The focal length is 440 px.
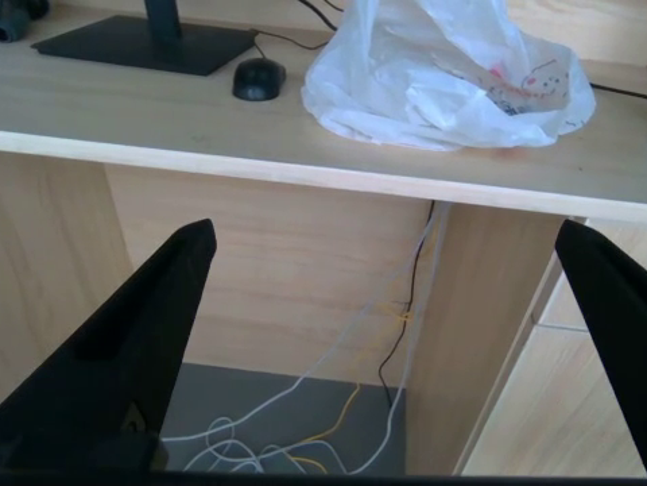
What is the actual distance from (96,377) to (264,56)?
55.8cm

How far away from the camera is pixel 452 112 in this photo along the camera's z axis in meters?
0.324

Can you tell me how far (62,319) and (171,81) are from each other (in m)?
0.592

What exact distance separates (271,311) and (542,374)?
28.68 inches

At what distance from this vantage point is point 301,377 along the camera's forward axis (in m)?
1.187

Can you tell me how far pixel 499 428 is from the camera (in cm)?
49.9

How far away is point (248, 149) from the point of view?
1.251 feet

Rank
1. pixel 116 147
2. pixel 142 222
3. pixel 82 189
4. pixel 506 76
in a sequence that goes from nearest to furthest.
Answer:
pixel 116 147 → pixel 506 76 → pixel 82 189 → pixel 142 222

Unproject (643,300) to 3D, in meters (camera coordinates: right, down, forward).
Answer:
(0.070, 0.013, 0.090)

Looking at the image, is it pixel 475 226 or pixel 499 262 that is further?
pixel 475 226

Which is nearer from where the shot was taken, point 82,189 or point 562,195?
point 562,195

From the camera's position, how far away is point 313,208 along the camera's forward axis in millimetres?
883

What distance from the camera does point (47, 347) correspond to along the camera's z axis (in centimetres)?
82.8

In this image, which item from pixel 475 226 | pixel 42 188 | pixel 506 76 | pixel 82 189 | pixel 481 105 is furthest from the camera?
pixel 82 189

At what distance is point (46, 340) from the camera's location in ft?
2.701

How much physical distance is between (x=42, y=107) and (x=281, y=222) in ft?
1.740

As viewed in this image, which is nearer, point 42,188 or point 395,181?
point 395,181

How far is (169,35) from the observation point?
1.884 ft

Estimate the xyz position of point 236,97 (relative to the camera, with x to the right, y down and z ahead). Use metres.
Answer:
(-0.088, -0.147, 0.453)

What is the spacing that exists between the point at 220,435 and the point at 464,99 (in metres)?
1.021

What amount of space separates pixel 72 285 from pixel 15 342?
143mm

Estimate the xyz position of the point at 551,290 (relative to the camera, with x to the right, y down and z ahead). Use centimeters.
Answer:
(21.6, 4.5, 39.6)

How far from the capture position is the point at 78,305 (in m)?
0.890
